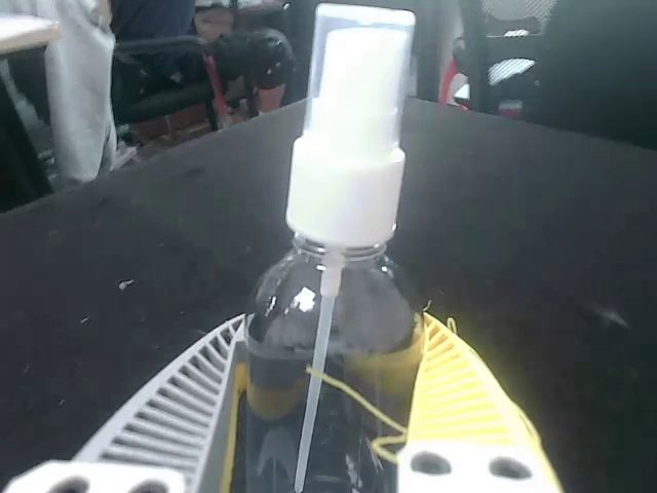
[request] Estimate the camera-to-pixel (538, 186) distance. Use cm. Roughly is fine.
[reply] 46 cm
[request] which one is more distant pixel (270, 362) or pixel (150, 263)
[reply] Pixel (150, 263)
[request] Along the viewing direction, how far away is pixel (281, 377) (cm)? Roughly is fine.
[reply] 11 cm
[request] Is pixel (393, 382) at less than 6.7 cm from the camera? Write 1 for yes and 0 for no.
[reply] 0
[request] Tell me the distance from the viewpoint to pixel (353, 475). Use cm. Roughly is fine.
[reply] 11 cm
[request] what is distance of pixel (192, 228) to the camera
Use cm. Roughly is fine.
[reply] 44 cm
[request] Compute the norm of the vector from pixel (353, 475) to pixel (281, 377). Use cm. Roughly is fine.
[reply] 3 cm
